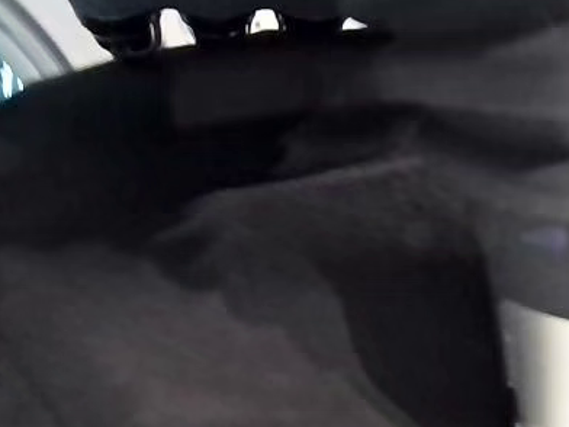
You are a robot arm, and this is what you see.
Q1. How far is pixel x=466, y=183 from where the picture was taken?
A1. 71 mm.

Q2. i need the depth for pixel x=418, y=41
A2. 70 mm.

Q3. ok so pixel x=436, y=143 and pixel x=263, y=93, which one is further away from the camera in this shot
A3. Pixel x=263, y=93.

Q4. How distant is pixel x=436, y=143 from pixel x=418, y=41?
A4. 16 mm.

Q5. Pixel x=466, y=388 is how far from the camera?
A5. 86 mm.

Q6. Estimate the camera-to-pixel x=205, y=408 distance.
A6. 85 mm.

